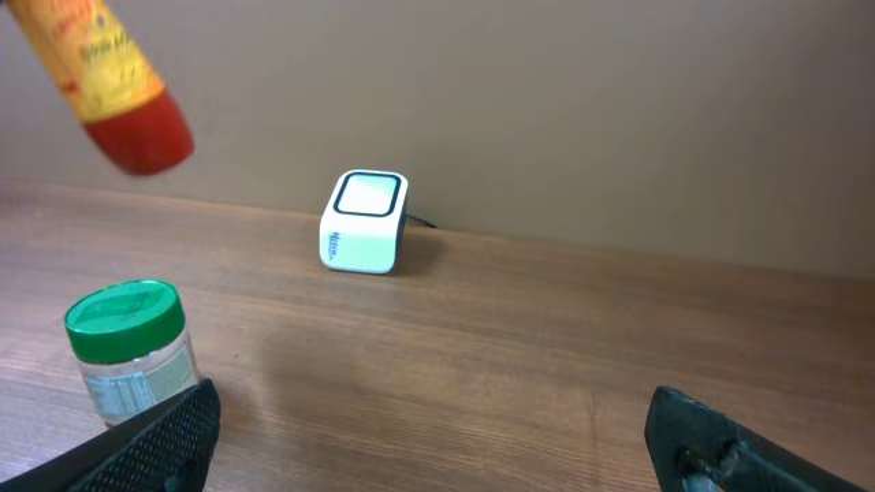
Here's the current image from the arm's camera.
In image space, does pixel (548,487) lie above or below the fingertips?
below
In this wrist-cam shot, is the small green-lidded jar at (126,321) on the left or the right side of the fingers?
left
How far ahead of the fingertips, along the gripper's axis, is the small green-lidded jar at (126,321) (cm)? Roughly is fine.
roughly 15 centimeters
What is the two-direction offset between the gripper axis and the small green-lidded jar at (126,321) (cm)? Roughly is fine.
left: 19 centimeters, down: 9 centimeters
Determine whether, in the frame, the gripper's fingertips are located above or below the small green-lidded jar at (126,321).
below
